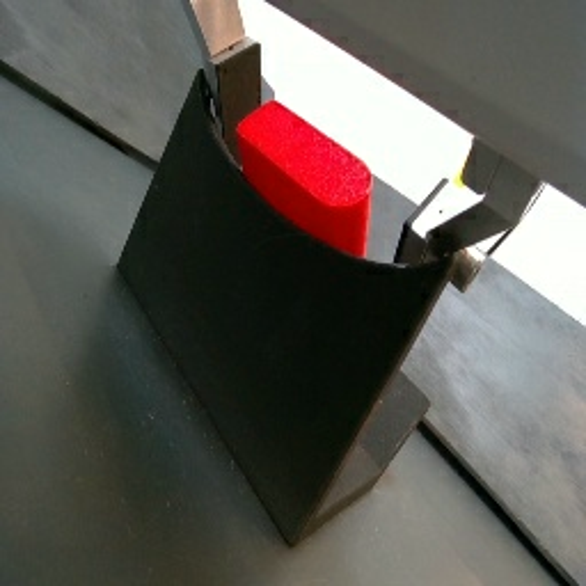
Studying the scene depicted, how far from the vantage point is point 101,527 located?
7.1 cm

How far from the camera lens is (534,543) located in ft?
0.83

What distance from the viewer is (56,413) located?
8.4 cm

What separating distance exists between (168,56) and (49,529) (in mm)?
425

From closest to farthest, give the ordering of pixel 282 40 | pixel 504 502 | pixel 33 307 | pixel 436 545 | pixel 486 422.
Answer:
1. pixel 33 307
2. pixel 436 545
3. pixel 504 502
4. pixel 486 422
5. pixel 282 40

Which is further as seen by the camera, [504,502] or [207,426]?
[504,502]

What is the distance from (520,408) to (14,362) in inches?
13.72

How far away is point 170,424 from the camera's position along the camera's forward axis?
0.352 feet

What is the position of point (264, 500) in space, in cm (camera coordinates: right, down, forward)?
(-0.7, 4.7, 10.9)

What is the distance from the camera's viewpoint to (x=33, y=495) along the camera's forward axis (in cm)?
6.7

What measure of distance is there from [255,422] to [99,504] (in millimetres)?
49

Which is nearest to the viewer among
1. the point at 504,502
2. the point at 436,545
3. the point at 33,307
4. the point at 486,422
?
the point at 33,307

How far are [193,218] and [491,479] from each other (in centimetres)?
26.5

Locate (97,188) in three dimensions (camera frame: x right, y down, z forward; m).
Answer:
(-0.118, -0.050, 0.222)

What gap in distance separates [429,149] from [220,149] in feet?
1.61

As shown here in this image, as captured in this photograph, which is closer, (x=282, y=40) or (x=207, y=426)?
(x=207, y=426)

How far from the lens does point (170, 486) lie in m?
0.09

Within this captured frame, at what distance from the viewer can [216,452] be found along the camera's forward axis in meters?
0.11

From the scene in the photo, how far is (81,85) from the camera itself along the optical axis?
0.32m

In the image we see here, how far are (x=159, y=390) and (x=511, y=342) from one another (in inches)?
13.51

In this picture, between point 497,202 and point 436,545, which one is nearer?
point 497,202

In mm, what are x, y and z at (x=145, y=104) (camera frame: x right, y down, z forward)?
(-147, -150, 373)

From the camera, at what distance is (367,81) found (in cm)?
62.2
